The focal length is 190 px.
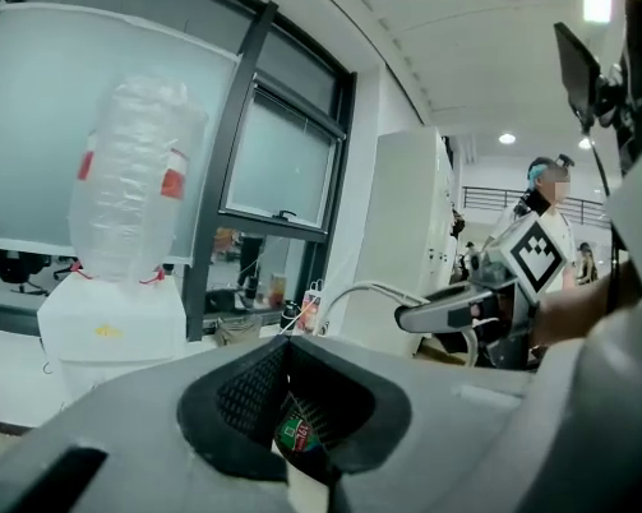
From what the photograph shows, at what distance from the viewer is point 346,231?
4.667 feet

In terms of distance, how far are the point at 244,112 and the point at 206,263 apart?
82.9cm

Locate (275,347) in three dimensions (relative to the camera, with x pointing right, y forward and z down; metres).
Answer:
(-0.022, 0.090, 0.046)

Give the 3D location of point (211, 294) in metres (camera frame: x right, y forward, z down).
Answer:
(-0.707, 1.119, 0.258)

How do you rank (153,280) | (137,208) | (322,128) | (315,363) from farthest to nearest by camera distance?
(322,128) > (153,280) > (137,208) > (315,363)

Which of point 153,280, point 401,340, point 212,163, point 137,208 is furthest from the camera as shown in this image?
point 401,340

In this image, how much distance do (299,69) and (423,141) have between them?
3.504 ft

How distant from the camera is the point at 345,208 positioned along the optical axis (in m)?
1.438

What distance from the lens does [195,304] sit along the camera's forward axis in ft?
2.725

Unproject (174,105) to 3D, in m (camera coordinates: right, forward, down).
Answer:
(-0.268, 0.234, -0.289)

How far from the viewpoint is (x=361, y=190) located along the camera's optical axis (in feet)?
4.432

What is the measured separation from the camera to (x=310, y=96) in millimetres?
1243

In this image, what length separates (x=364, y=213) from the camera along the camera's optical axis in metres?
1.334

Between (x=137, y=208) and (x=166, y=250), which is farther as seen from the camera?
(x=166, y=250)

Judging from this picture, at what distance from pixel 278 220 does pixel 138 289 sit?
0.907 metres

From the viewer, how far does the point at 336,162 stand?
1.426m

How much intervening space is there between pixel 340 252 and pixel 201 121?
1234 millimetres

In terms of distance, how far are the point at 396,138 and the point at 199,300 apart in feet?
5.172

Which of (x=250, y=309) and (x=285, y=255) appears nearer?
(x=250, y=309)

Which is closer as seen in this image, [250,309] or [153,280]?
[153,280]

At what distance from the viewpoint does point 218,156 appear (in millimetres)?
765

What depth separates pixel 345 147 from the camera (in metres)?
1.426

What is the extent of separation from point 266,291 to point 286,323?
17.89 inches
